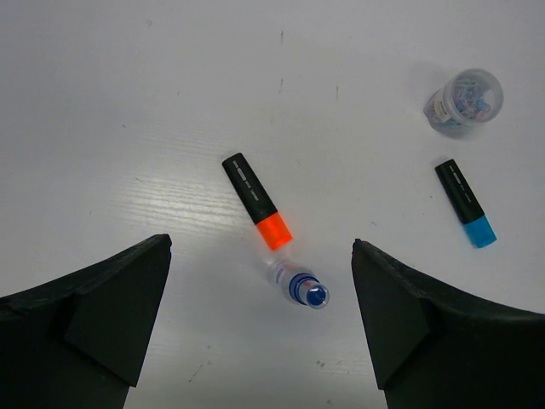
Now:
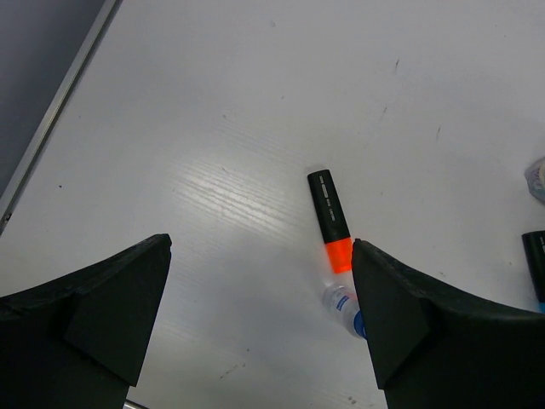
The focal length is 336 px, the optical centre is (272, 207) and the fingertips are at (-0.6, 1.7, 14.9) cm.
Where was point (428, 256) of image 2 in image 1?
[356, 211]
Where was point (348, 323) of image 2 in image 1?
[286, 293]
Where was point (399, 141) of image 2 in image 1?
[303, 108]
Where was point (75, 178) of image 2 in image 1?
out of view
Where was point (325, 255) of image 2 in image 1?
[259, 235]
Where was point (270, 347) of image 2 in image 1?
[229, 338]
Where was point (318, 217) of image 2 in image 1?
[242, 201]
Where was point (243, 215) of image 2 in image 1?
[169, 218]
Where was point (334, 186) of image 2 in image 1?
[250, 167]
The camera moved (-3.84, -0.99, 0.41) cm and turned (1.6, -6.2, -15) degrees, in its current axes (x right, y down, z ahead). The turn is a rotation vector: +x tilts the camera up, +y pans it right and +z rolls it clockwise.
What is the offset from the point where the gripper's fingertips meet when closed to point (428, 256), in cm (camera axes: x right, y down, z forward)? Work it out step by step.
Match in image 1: (356, 211)
Lens distortion: small
Without the rotation = (356, 211) rotated by (-1.6, 6.2, 15) degrees = (390, 248)
Parallax in x = 390 − 428 = -38 px
Pixels from centre = 390 − 272 = 118 px
Depth = (focal length × move right − pixels from centre × move ahead) / parallax = (336 × (-3.84) − 118 × 0.41) / (-38) = (-1290.24 − 48.38) / (-38) = -1338.62 / (-38) = 35.2 cm
Right of the camera ≈ 16.6 cm
Down from the camera ≈ 5.2 cm
From the fingertips = (right, down, depth) − fingertips = (16.6, 5.2, 35.2) − (-0.6, 1.7, 14.9) = (17.2, 3.5, 20.3) cm
Between the fingers? no
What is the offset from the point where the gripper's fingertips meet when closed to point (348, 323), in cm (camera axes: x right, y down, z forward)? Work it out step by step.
Match in image 1: (286, 293)
Lens distortion: small
Without the rotation = (286, 293) rotated by (-1.6, 6.2, 15) degrees = (298, 309)
Parallax in x = 298 − 348 = -50 px
Pixels from centre = 298 − 272 = 26 px
Depth = (focal length × move right − pixels from centre × move ahead) / parallax = (336 × (-3.84) − 26 × 0.41) / (-50) = (-1290.24 − 10.66) / (-50) = -1300.9 / (-50) = 26.0 cm
Right of the camera = (x − centre x) × depth / focal length = (348 − 272) × 26.0 / 336 = 5.9 cm
Down from the camera = (y − centre y) × depth / focal length = (323 − 207) × 26.0 / 336 = 9.0 cm
From the fingertips = (right, down, depth) − fingertips = (5.9, 9.0, 26.0) − (-0.6, 1.7, 14.9) = (6.5, 7.3, 11.1) cm
Between the fingers? no
